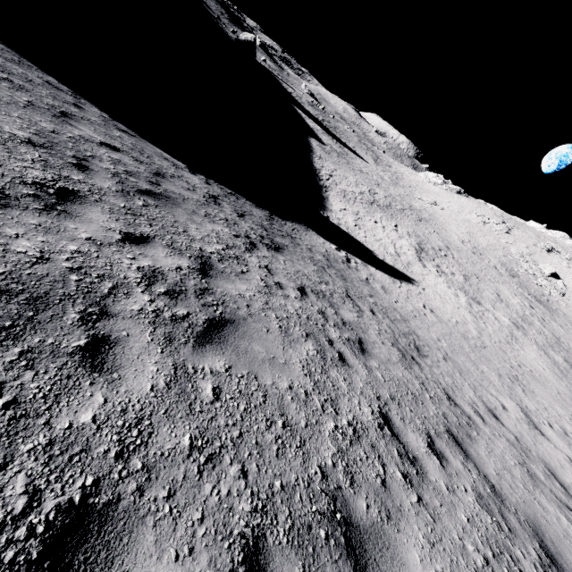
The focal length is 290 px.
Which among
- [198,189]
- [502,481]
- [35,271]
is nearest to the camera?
[35,271]

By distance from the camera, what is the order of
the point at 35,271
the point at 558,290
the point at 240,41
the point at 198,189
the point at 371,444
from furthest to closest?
the point at 240,41 → the point at 558,290 → the point at 198,189 → the point at 371,444 → the point at 35,271

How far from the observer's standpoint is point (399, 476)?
3.57 m

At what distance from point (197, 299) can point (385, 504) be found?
329 cm

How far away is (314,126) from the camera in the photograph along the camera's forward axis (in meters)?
56.7

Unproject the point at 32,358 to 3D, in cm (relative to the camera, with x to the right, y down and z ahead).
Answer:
(-180, 52, 204)

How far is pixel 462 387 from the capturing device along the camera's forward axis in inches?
354

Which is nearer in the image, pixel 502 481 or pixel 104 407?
pixel 104 407

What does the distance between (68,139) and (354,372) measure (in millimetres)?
7072

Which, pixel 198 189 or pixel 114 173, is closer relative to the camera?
pixel 114 173

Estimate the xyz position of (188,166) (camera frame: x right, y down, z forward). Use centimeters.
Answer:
(-368, -448, 1075)

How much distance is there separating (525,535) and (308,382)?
3.92 meters

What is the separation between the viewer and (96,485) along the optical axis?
1698 millimetres

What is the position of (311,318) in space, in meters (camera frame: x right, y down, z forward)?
(0.55, 0.71, 6.19)

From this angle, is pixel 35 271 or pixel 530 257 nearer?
pixel 35 271

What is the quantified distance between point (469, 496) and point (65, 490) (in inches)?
200

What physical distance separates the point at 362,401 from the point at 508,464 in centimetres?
428

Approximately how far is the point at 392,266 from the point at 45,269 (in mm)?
21310

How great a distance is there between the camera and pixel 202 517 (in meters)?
1.92

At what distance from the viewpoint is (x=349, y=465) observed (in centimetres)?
322

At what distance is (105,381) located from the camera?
224cm

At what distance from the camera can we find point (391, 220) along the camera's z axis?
105 feet

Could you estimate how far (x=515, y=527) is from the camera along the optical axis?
4223 mm
